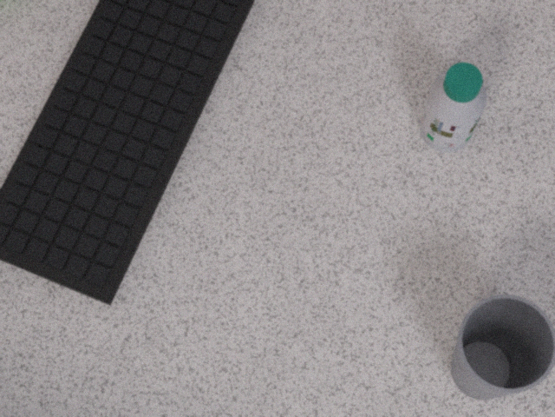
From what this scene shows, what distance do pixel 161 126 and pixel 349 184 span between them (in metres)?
0.17

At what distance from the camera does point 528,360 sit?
2.753ft

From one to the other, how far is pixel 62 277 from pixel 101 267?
3.4 centimetres

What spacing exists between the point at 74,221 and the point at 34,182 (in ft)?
0.17

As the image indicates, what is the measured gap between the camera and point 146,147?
94.0 cm

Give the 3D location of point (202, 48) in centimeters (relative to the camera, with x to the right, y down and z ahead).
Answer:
(-6.7, -14.4, 96.6)

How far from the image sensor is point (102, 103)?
37.51 inches

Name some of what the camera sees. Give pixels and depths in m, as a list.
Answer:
- keyboard [113,138]: 0.939 m
- bottle [453,108]: 0.876 m

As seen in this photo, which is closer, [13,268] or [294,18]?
[13,268]

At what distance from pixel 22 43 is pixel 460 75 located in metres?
0.40

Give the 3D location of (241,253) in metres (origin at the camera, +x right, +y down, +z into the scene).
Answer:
(-0.031, 0.038, 0.923)

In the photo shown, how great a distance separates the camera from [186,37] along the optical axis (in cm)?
96.9

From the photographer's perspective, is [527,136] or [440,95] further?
[527,136]

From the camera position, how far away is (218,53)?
3.175 ft

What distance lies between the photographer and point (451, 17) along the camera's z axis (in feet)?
3.26

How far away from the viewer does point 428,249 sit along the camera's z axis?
0.92 metres

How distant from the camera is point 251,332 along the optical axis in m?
0.90
